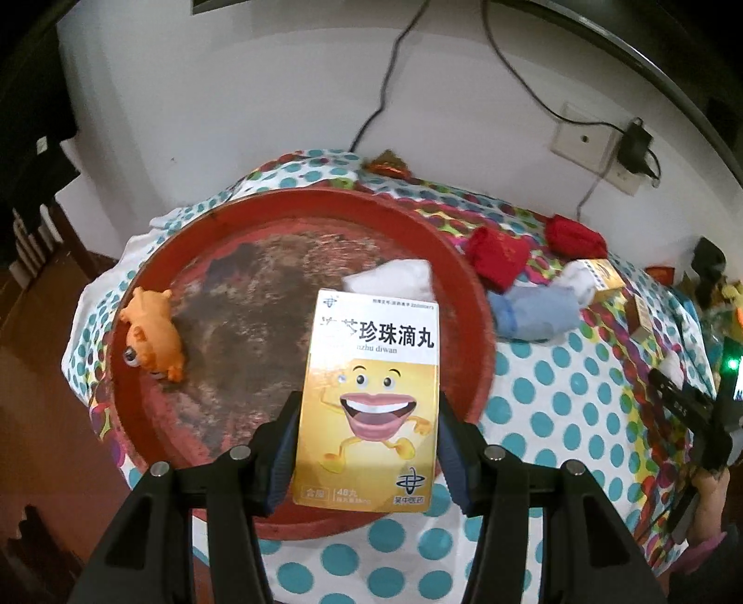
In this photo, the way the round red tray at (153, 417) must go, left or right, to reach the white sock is right.
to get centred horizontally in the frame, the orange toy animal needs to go right.
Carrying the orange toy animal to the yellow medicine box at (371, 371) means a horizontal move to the right in the frame.
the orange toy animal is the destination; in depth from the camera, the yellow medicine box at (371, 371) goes farther
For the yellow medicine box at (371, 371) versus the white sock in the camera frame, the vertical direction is down.
